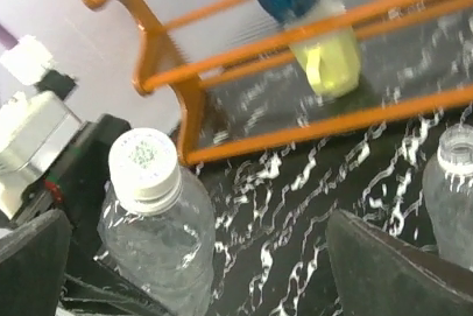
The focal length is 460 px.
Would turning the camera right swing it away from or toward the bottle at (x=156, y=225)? Away from
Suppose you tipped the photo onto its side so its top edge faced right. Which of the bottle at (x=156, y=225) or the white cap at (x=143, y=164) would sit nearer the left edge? The bottle
